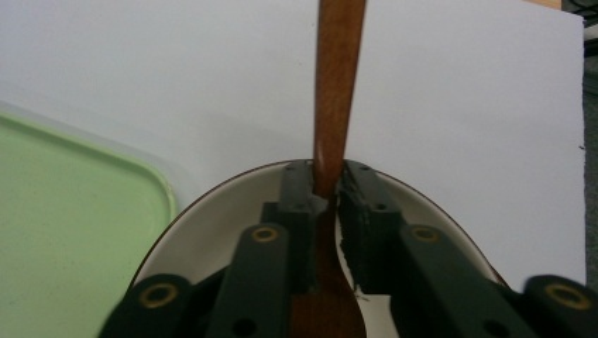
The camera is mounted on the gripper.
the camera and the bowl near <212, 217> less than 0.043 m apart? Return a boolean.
False
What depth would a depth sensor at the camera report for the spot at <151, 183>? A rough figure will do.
0.17 m
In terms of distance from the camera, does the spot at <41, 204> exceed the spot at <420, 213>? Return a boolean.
True
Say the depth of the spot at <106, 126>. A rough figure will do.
0.19 m
